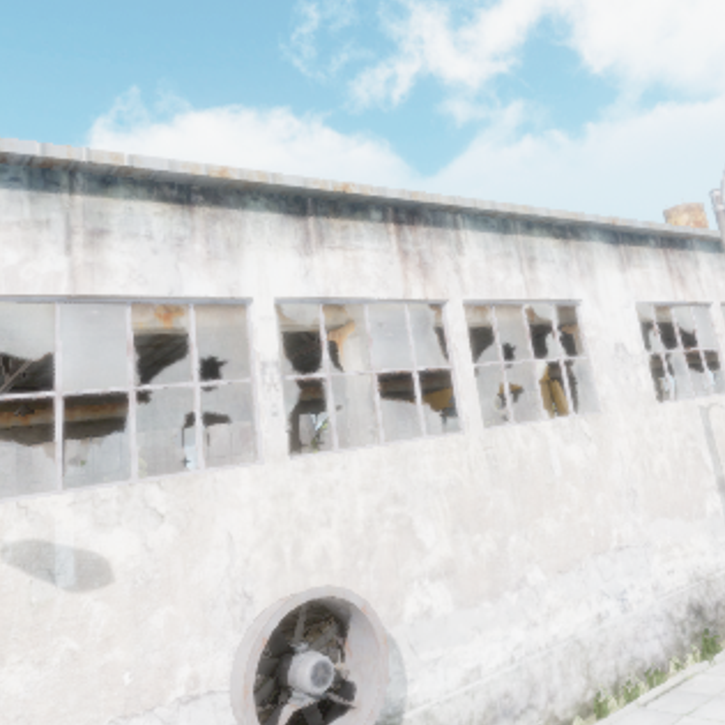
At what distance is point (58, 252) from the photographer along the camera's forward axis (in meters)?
11.1

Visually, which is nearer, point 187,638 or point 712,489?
point 187,638

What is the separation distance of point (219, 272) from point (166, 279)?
2.74 ft

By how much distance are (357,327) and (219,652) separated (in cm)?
720

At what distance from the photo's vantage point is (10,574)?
33.5 ft

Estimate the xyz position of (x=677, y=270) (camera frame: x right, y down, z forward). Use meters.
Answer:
(8.79, -2.51, 19.26)

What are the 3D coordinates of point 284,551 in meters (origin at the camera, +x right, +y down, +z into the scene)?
(-1.04, 2.72, 12.01)

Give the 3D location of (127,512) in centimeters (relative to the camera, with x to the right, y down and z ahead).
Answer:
(-300, 188, 1100)

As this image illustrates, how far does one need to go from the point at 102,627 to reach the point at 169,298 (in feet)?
14.6

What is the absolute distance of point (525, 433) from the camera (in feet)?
49.3

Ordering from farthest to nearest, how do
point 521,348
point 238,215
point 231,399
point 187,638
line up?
point 521,348, point 231,399, point 238,215, point 187,638

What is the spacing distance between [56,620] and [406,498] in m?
5.34

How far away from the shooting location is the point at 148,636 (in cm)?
1088

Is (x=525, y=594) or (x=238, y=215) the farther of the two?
(x=525, y=594)

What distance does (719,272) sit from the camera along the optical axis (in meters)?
20.4

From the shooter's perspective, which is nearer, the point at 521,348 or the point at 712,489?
the point at 712,489

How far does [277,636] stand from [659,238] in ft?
45.4

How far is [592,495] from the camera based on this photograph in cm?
1568

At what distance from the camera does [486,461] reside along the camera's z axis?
14.4 meters

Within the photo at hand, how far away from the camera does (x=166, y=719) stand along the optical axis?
35.5ft

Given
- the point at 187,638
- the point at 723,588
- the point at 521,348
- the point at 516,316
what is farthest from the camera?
the point at 521,348

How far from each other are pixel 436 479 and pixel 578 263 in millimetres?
6732

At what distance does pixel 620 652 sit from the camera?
49.8 feet
